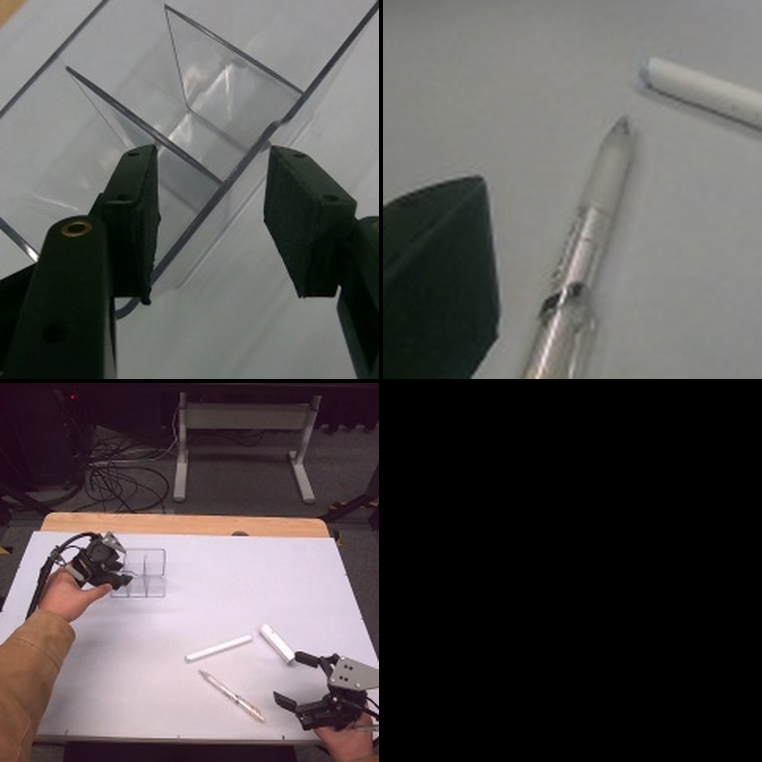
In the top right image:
1. What distance is the spot at column 760, row 22 from the camera at?
A: 16 cm
B: 31 cm
B
2. Next: the spot at column 699, row 316 or the spot at column 589, row 35, which is closer to the camera?
A: the spot at column 589, row 35
B: the spot at column 699, row 316
B
3. Tell me the distance from the viewpoint to the spot at column 607, row 138.
A: 24 cm
B: 12 cm
A
4. Find the distance between the spot at column 393, row 32 and the camera.
A: 75 cm
B: 160 cm
C: 35 cm
C
5. From where the camera is, is the spot at column 720, row 252 the more distant one compared to the spot at column 589, row 16?
A: No
B: Yes
A
